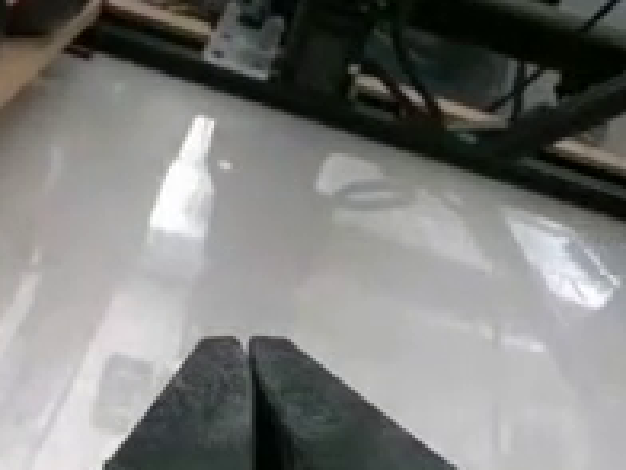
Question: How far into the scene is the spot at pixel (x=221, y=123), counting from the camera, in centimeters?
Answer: 69.6 cm.

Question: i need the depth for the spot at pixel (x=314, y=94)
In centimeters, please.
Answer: 76.4 cm.

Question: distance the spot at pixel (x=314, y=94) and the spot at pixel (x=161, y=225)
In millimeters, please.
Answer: 265 mm.

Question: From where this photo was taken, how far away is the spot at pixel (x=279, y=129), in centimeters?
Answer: 72.0 cm.

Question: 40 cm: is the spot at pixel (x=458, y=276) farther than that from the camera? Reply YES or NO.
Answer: YES.

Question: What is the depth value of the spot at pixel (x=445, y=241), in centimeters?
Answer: 63.7 cm.

